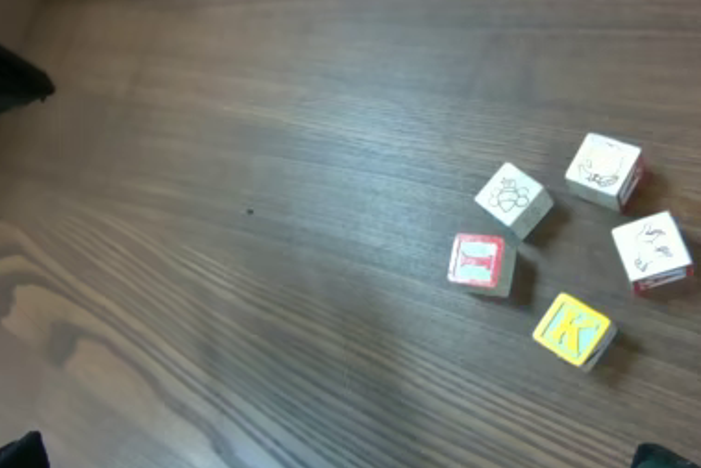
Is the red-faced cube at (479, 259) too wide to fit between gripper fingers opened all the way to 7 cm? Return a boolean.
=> false
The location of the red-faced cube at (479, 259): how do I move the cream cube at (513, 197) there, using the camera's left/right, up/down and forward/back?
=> 1.9 cm left, 3.6 cm down and 0.1 cm forward
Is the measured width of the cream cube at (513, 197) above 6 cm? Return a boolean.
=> false
